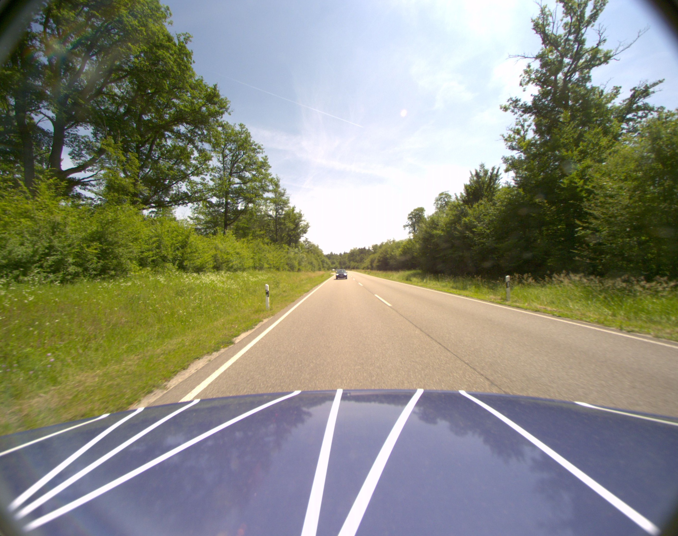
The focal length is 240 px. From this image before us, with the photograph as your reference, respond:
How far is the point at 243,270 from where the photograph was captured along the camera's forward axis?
73.5 feet

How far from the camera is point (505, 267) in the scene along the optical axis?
2085 centimetres

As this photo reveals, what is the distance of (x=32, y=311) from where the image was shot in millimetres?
5804

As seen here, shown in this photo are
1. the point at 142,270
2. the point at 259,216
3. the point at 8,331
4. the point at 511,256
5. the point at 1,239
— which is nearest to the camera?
the point at 8,331

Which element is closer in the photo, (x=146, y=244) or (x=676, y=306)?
(x=676, y=306)

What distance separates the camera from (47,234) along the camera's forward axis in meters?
7.68

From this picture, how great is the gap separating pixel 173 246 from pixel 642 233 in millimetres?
22815

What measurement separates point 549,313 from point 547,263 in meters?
10.2

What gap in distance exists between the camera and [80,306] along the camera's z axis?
6782mm

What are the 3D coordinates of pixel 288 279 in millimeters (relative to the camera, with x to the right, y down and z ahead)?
(-6276, 1062, 28923)

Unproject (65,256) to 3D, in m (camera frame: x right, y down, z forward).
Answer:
(-9.01, -0.45, 7.80)

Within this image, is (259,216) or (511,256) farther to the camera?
(259,216)

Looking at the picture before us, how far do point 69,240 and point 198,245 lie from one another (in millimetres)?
6395

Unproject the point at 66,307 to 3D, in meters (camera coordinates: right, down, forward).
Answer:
(-7.41, 0.99, 6.44)

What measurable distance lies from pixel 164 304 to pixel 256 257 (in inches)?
693

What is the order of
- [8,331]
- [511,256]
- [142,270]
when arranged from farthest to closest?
[511,256] → [142,270] → [8,331]

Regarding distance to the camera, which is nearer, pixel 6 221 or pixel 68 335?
pixel 68 335

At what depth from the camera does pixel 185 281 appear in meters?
11.5

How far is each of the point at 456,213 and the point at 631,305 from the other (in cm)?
2093

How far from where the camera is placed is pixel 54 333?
5584 mm

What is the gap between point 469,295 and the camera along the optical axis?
41.8 feet

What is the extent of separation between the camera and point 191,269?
14777 millimetres

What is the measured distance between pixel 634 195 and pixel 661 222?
1.81 metres
